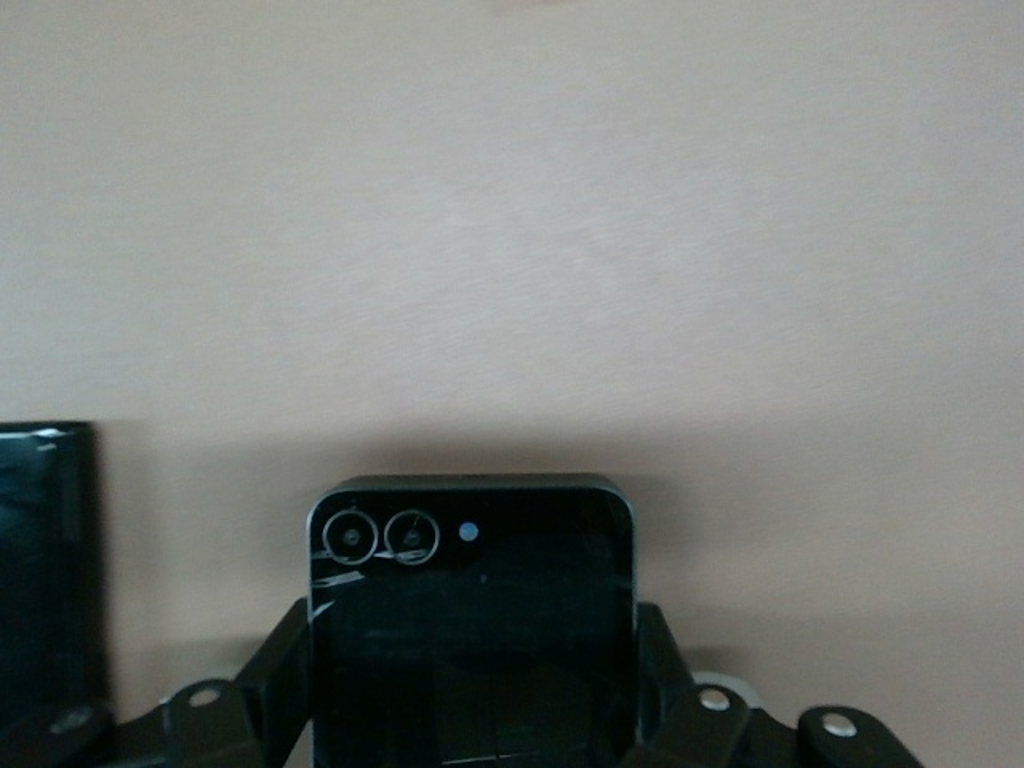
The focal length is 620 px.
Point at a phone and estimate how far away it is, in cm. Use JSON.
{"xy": [474, 599], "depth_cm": 12.8}
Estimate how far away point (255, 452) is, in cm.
14.9
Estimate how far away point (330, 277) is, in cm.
14.8
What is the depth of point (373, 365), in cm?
14.8
